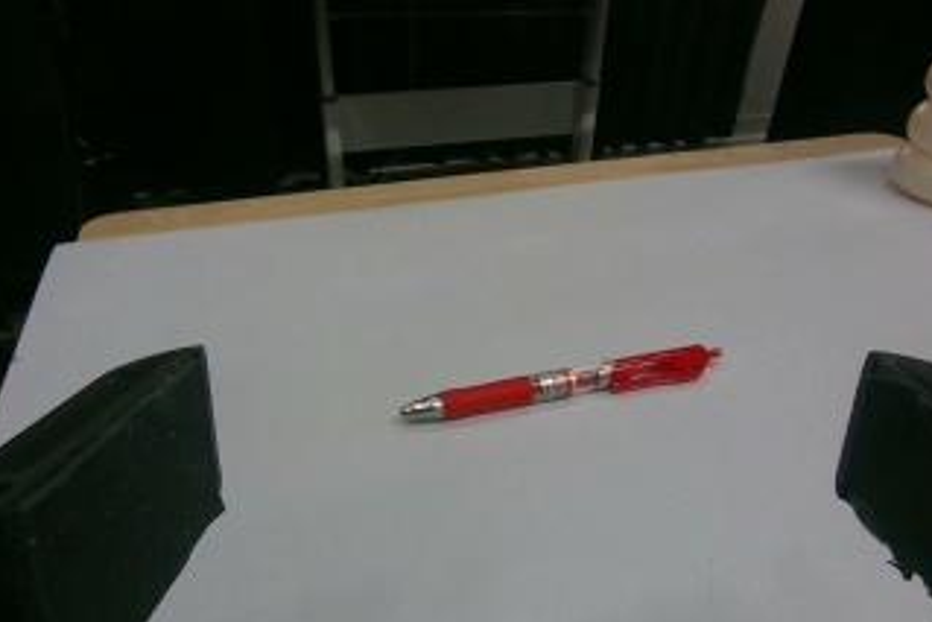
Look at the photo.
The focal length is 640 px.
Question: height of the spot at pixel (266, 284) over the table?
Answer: Roughly 0.0in

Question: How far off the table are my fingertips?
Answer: Roughly 4.0in

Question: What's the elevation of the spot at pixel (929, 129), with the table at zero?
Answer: Roughly 2.0in

